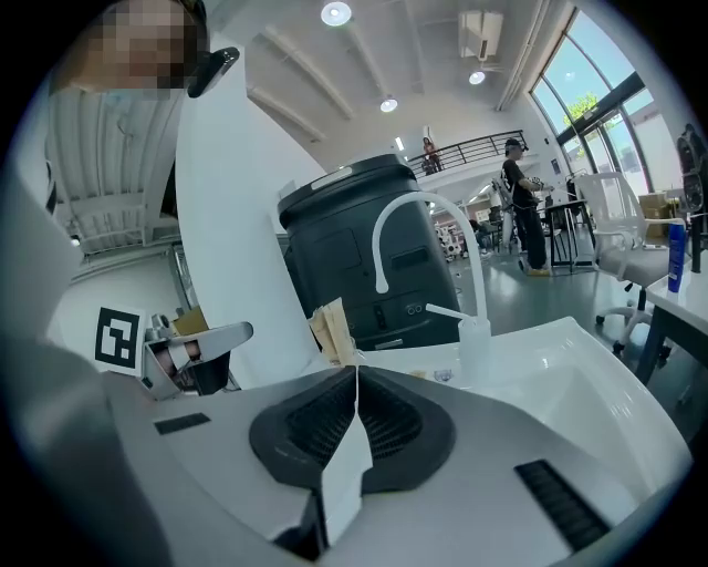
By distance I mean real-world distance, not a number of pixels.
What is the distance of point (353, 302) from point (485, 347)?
15.68 inches

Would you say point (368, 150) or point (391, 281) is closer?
point (391, 281)

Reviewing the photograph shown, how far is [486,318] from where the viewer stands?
0.770 ft

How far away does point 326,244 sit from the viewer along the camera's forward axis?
1.756ft

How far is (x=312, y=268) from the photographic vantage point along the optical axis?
0.567 m

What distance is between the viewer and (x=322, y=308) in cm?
30.8

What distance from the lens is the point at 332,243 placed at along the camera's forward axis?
1.741ft

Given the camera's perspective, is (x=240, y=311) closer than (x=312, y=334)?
Yes

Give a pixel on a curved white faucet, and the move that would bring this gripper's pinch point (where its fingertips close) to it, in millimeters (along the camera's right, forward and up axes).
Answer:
(422, 197), offset (113, 137, 196)

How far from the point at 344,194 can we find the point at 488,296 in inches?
88.69

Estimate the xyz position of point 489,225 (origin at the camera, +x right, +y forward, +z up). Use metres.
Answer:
(3.212, 3.296, 1.452)

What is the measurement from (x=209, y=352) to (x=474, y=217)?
550.6 centimetres

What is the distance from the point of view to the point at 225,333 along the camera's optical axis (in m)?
0.153

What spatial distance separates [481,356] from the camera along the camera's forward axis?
0.242 meters

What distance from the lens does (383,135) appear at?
4.140m

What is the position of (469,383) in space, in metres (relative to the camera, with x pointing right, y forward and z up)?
(0.212, 0.252, -0.186)

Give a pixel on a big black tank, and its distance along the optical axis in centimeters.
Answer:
(355,254), 52.3 centimeters

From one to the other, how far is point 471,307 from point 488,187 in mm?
4286

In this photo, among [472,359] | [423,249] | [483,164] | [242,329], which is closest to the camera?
[242,329]
